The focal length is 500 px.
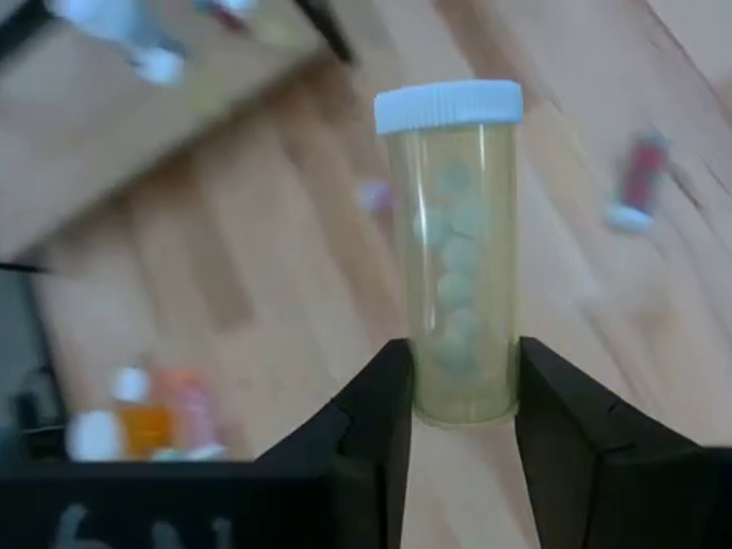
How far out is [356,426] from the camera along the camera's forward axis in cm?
6.7

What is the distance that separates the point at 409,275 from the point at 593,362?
0.284m

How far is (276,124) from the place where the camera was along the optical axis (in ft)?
1.505

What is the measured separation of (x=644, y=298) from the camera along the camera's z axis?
32.1 cm

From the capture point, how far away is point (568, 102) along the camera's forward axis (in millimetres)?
356

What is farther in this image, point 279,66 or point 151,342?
point 151,342

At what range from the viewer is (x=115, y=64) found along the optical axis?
48.5cm

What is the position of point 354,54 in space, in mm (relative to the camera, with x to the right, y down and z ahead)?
(-9, -193, 434)

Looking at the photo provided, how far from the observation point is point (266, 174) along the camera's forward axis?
1.498ft

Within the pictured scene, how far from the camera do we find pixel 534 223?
356mm

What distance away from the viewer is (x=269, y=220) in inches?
17.68

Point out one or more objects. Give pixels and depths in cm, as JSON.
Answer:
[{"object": "white cap", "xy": [449, 107], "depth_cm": 8.2}]

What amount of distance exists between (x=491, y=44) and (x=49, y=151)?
431mm

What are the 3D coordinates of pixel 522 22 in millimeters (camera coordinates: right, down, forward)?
(123, -199, 377)

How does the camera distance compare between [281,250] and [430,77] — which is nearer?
[430,77]

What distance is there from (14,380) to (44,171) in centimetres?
21.6

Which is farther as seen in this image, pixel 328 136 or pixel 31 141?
pixel 31 141

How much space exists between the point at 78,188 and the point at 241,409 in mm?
260
